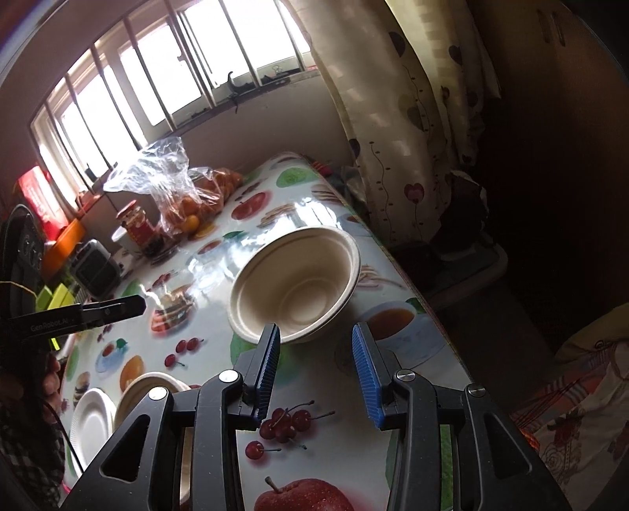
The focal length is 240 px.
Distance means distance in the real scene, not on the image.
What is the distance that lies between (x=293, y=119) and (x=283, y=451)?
28.68 inches

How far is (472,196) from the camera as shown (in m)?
0.509

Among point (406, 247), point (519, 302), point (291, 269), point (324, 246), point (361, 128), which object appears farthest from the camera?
point (519, 302)

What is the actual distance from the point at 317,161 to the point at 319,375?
64.8cm

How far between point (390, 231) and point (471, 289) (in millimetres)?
298

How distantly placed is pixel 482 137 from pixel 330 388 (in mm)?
842

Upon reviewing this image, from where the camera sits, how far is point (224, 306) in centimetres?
28.8

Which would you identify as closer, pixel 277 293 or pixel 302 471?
pixel 302 471

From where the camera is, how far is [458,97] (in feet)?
1.556

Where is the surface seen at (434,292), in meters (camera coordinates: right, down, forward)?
(0.307, 0.064, 0.560)

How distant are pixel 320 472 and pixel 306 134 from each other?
2.434 ft

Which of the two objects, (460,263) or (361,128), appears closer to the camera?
(361,128)

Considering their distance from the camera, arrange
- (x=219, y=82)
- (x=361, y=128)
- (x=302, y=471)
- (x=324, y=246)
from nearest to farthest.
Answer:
(x=302, y=471) → (x=324, y=246) → (x=361, y=128) → (x=219, y=82)

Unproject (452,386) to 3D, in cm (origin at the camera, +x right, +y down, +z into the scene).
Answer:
(10.4, 9.0, 14.4)

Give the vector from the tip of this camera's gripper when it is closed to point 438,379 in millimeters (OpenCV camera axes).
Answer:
(93, 49, 22)

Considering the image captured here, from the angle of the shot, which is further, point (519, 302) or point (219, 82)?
point (519, 302)

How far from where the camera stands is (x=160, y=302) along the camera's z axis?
1.128 ft

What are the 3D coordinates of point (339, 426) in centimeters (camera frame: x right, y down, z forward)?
(1.9, 12.0, 15.4)

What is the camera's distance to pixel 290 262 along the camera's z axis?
258 mm

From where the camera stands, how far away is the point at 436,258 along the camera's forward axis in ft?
2.001

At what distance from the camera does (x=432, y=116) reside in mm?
369

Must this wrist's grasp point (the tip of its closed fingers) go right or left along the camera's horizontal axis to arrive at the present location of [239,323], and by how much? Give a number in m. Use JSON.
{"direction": "left", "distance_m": 0.066}

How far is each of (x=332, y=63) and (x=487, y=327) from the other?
0.838 metres

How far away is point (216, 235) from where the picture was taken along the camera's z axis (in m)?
0.429

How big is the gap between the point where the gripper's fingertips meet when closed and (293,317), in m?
0.112

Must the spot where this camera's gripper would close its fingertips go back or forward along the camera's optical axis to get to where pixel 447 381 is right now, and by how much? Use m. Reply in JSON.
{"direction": "forward", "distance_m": 0.019}

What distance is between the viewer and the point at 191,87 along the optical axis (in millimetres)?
536
